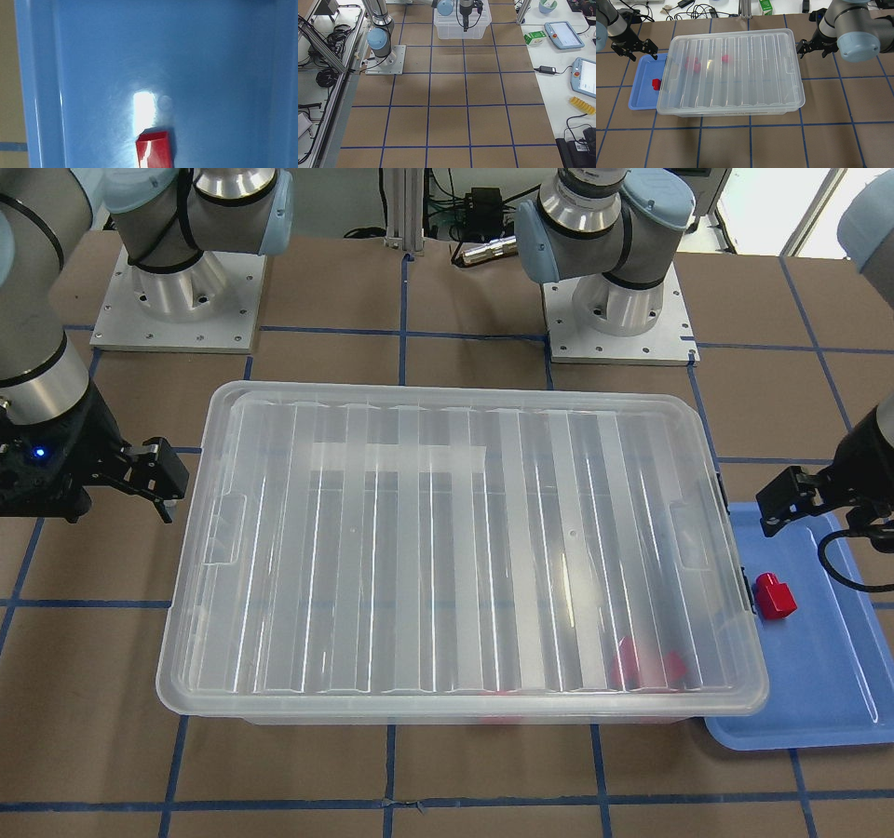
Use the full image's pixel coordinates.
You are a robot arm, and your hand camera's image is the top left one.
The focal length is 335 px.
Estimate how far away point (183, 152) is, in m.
0.348
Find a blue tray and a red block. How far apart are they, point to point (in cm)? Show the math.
Blue tray: at (75, 58), depth ~ 33.0 cm
Red block: at (155, 160), depth ~ 32.0 cm
Offset across the image ~ 12.6 cm
Depth offset = 33.0 - 32.0 = 1.0 cm
Distance = sqrt(offset across the image**2 + depth offset**2) = sqrt(12.6**2 + 1.0**2) = 12.6 cm
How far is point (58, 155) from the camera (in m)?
0.342
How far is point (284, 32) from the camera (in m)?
0.309
